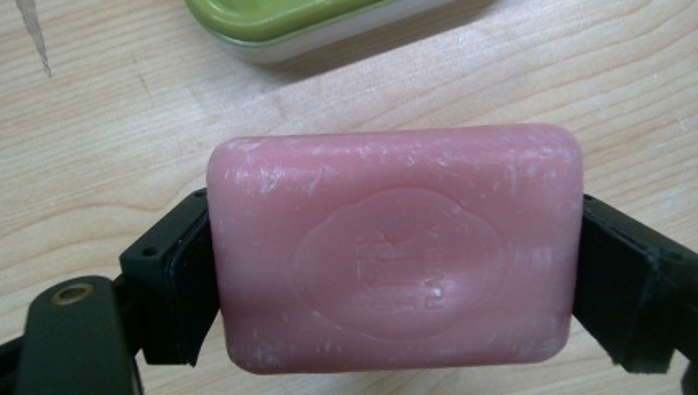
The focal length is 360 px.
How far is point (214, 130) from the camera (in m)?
0.145
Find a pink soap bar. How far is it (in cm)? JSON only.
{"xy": [395, 234], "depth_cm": 7.2}
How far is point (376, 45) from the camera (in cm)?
14.1
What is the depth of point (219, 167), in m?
0.072
